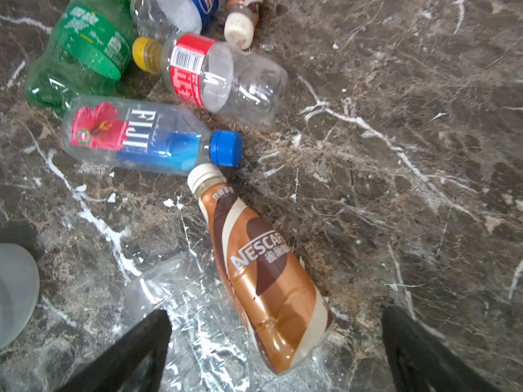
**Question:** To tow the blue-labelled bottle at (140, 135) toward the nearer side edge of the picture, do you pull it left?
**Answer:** yes

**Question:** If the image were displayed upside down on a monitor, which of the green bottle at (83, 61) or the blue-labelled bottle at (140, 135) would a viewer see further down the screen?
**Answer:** the green bottle

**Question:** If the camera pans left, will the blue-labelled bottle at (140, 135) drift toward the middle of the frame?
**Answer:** yes

